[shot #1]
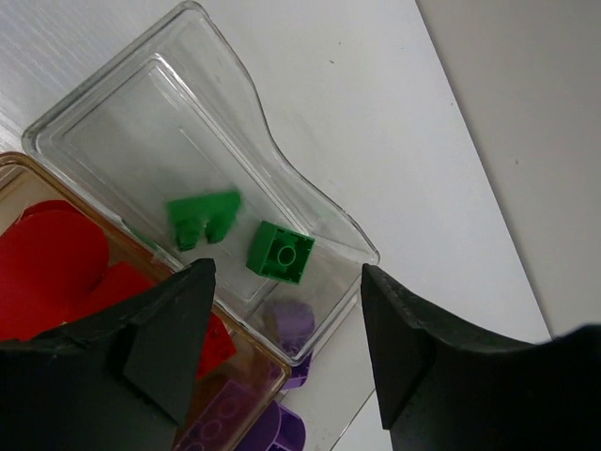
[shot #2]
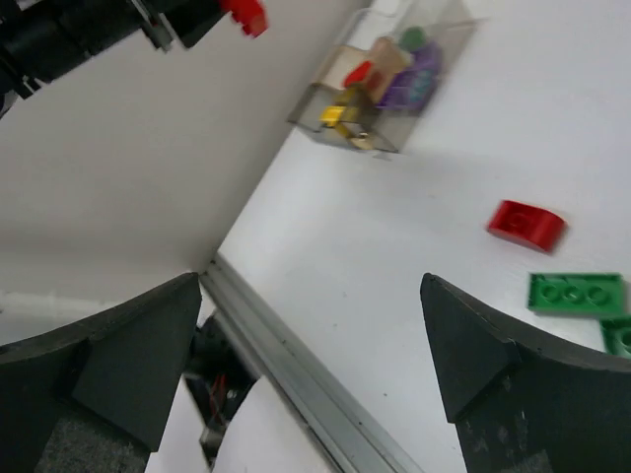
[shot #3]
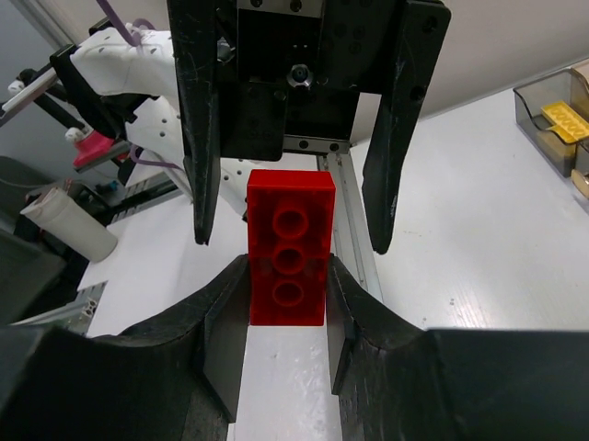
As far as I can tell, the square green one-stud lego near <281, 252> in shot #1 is 24cm from the camera.
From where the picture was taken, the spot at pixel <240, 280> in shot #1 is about 24cm away.
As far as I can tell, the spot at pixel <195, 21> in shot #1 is 20cm from the camera.
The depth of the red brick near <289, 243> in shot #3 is 13cm.
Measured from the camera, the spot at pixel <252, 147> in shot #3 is 22cm away.
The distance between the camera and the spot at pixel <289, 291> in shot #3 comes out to 15cm.
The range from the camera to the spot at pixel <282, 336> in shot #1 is 24cm.
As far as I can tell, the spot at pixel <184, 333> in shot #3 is 7cm from the camera.
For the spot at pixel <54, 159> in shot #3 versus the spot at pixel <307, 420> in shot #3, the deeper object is the spot at pixel <54, 159> in shot #3.
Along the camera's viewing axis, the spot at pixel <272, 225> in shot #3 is 13cm out.
